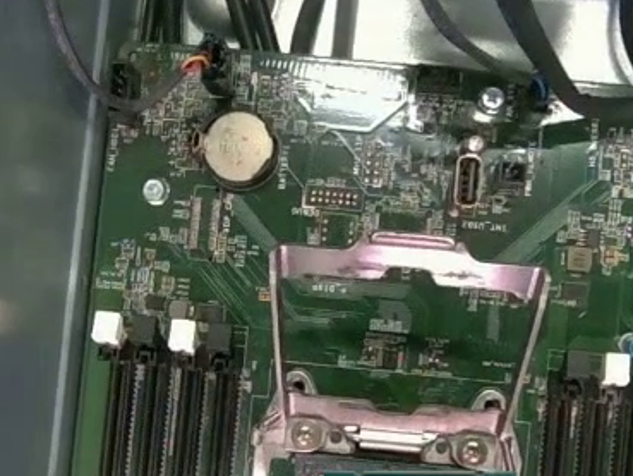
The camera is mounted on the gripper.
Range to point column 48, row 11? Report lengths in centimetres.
Roughly 17.2 cm.
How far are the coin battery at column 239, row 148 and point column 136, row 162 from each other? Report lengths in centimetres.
Roughly 3.2 cm in a straight line.
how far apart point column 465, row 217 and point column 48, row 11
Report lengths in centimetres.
Around 11.9 cm.
